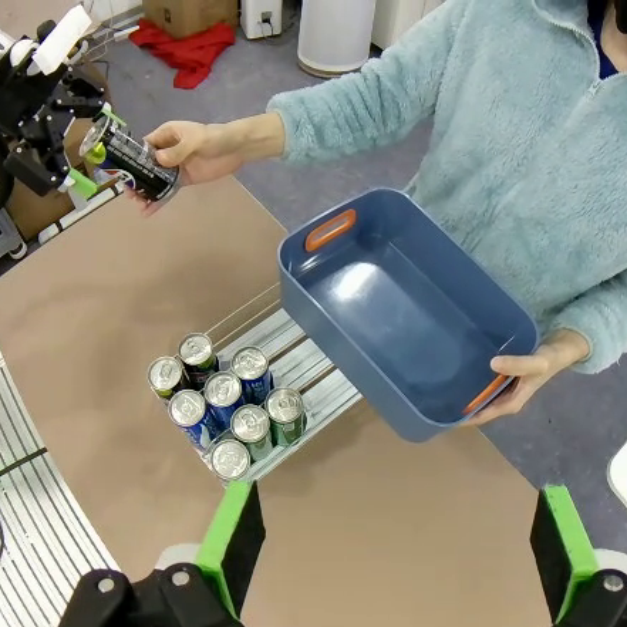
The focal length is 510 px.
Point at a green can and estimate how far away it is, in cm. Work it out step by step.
Pixel: (286, 413)
Opposite edges: (270, 420), (304, 412)
Size in pixels = √((304 − 270)² + (420 − 412)²) = 35 px
Real size ≈ 4.8 cm
Distance = focal length × real size / size in pixels = 510 × 4.8 / 35 = 69.9 cm
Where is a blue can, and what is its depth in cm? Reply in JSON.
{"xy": [223, 387], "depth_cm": 66.6}
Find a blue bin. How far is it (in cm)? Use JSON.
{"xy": [384, 292], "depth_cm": 66.3}
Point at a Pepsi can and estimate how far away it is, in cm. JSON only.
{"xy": [188, 411], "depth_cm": 64.4}
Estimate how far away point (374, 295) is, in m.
0.659
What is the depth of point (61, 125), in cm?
39.3
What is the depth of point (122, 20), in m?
2.576
